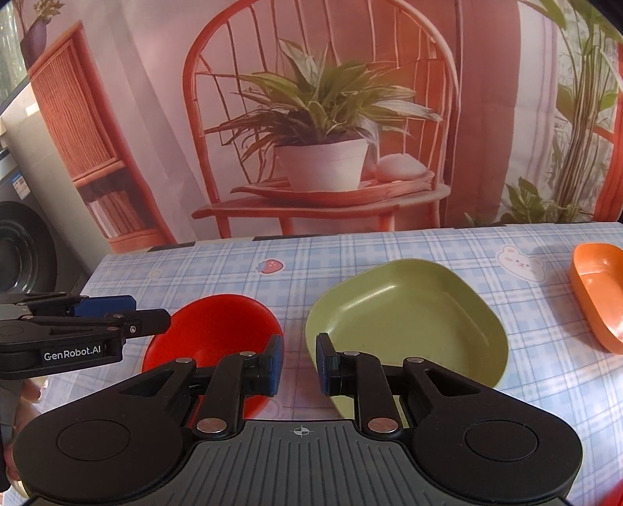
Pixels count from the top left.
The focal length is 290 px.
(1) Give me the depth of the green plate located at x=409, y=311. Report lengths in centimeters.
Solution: The camera is 24.0 centimeters from the green plate located at x=409, y=311.
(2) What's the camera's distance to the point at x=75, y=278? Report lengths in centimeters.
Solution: About 107.6 centimeters.
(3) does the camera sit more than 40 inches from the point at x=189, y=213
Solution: no
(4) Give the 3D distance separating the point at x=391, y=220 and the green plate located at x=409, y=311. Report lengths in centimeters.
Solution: Just about 28.9 centimeters.
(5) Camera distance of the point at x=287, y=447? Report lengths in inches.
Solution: 2.0 inches.
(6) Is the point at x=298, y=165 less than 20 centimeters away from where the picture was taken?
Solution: no
